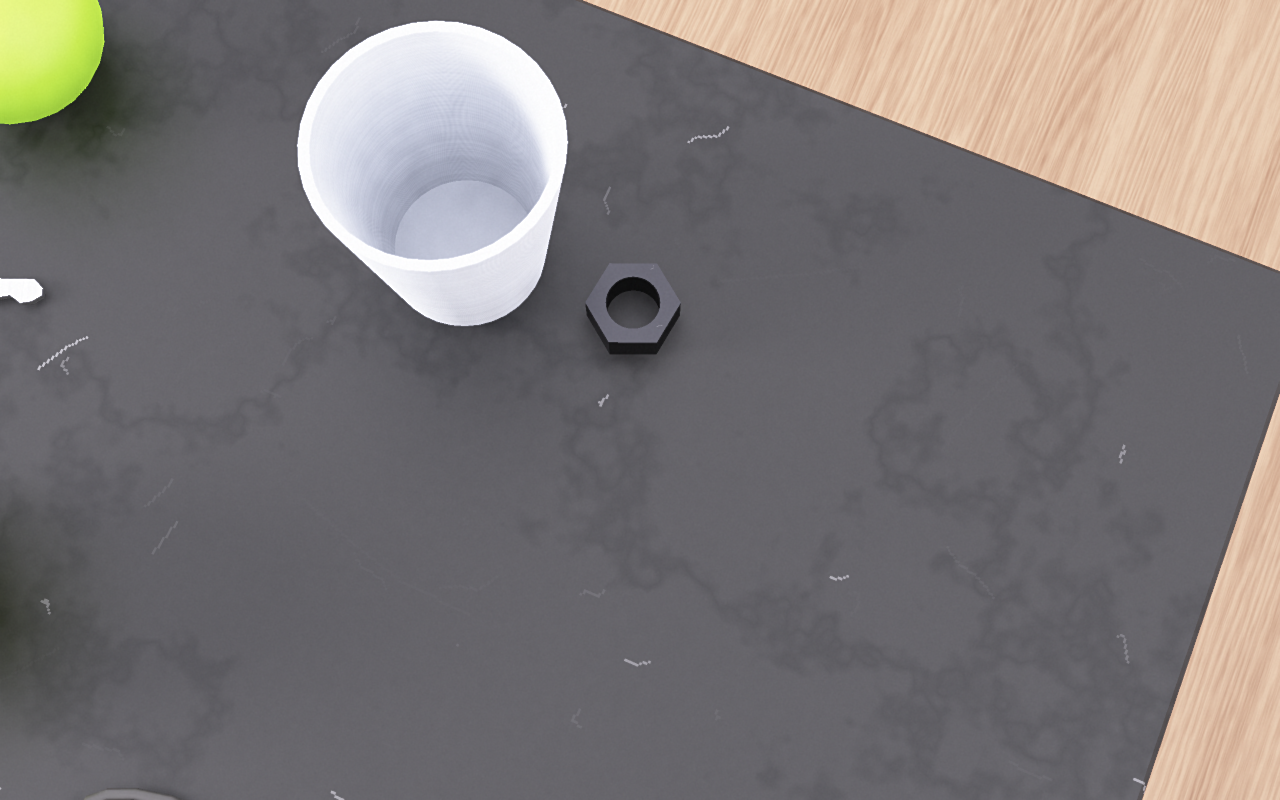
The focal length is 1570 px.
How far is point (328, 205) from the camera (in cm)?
42.7
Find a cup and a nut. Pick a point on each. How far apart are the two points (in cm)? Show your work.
Cup: at (438, 166), depth ≈ 49.7 cm
Nut: at (633, 281), depth ≈ 49.4 cm
Gap in the image plane ≈ 7.2 cm
Depth gap = 49.7 − 49.4 = 0.3 cm
Straight-line distance = √(gap in the image plane² + depth gap²) = √(7.2² + 0.3²) = 7.2 cm
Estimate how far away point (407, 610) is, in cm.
47.7
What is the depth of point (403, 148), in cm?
47.9
